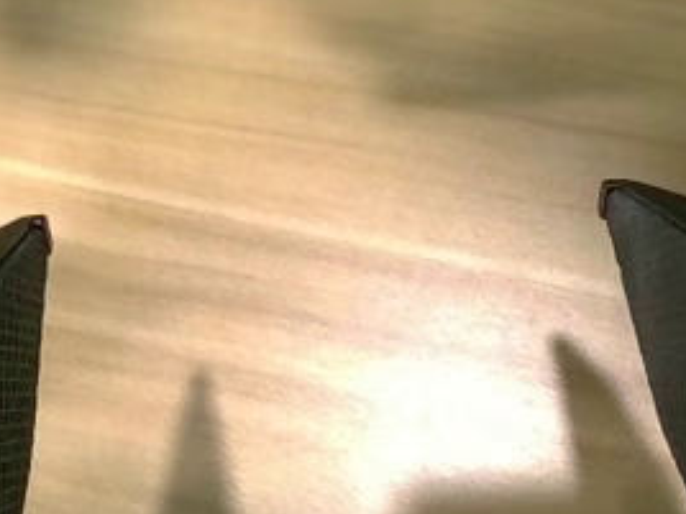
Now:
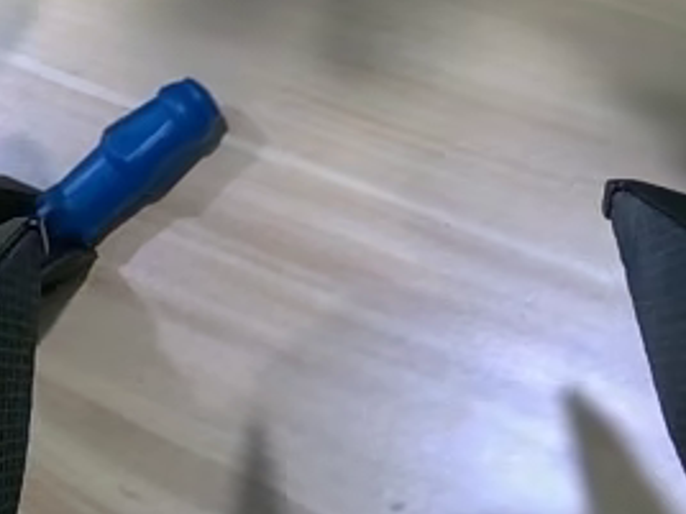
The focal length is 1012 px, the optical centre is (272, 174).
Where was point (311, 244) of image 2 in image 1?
out of view
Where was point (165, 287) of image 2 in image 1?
out of view
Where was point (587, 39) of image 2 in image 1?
out of view
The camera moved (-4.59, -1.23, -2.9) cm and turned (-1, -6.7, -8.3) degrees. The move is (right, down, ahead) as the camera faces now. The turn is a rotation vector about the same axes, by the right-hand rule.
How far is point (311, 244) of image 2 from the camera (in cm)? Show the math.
Same point in image 1: out of view, so can't triangulate
Estimated depth ~ 26.3 cm
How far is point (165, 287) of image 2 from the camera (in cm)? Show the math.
Same point in image 1: out of view, so can't triangulate
Estimated depth ~ 26.7 cm
